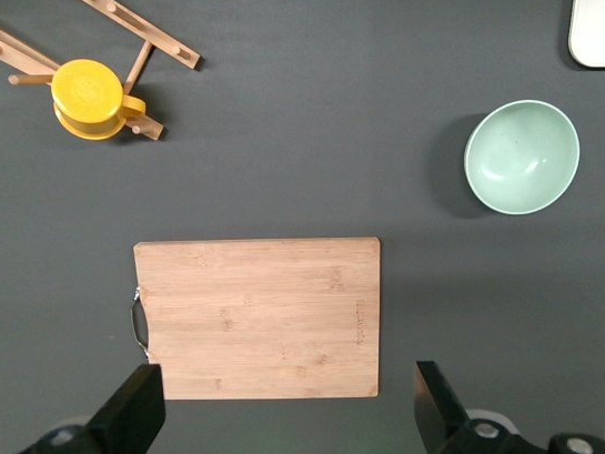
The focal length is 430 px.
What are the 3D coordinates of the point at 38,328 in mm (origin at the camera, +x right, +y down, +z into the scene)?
(-380, 145, 628)

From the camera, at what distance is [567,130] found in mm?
486

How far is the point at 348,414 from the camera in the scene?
63.9cm

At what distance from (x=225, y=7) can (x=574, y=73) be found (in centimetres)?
43.6

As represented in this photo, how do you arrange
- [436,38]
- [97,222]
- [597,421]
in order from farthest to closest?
[597,421]
[97,222]
[436,38]

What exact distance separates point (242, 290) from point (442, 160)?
1.035 ft

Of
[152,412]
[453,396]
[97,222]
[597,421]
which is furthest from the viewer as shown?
[597,421]

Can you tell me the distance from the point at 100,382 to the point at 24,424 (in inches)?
5.67

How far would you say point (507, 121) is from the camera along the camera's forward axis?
0.52 m

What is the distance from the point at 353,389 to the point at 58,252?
456 mm

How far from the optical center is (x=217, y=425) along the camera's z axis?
0.65 metres

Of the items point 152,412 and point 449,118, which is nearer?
point 152,412

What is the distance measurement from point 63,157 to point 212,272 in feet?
0.80

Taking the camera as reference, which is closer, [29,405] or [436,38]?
[436,38]

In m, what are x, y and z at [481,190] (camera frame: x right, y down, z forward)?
(0.223, -0.046, 0.528)

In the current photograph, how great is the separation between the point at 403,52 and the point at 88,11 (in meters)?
0.39

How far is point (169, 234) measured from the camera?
587 mm

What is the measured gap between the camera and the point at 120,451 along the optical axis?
0.12 m

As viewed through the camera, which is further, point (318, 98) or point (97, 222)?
point (97, 222)

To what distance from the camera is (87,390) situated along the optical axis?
64.8cm

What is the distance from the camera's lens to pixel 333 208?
0.57 metres

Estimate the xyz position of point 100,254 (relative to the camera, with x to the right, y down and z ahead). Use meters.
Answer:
(-0.277, 0.038, 0.598)

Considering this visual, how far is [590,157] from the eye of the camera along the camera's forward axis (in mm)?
540
